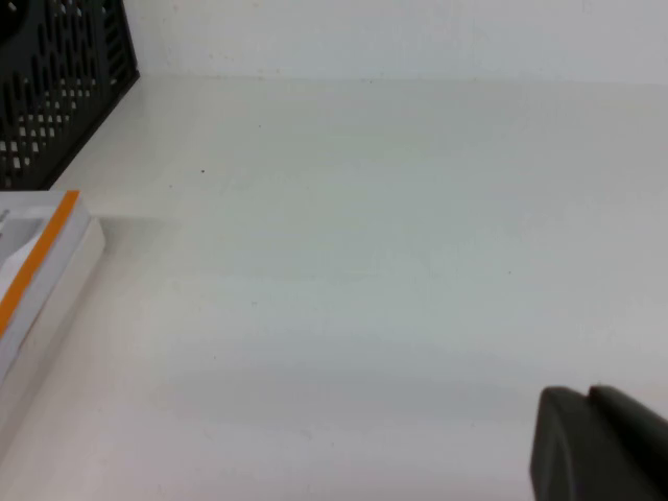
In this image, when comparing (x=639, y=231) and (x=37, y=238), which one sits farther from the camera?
(x=639, y=231)

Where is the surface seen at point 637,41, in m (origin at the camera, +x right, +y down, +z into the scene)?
(0.255, -0.186, 0.533)

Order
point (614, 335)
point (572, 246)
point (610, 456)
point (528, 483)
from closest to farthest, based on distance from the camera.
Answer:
1. point (610, 456)
2. point (528, 483)
3. point (614, 335)
4. point (572, 246)

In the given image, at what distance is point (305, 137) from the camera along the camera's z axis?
50.4 centimetres

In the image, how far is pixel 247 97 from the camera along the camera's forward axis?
22.07 inches

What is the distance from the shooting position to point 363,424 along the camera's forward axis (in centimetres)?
29.8

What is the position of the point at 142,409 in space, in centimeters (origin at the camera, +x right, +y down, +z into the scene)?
(-9.2, 7.0, 30.8)

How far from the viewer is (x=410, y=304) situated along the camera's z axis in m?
0.36

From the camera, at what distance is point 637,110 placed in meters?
0.52

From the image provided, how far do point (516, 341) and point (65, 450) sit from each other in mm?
227

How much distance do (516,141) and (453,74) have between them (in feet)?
0.38

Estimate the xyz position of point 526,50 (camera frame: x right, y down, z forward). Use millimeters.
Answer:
(167, -184, 548)

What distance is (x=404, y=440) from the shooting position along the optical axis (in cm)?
29.1

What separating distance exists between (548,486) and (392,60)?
20.00 inches

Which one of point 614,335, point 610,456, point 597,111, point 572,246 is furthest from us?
point 597,111

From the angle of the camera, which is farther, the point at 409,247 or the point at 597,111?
the point at 597,111

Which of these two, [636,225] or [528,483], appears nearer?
[528,483]

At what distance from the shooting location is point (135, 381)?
0.32m

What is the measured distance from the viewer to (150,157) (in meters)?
0.49

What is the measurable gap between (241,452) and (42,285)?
0.449 ft

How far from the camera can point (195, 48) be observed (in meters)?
0.58

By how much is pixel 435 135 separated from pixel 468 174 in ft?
0.20

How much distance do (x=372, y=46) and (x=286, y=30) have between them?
7.6 cm
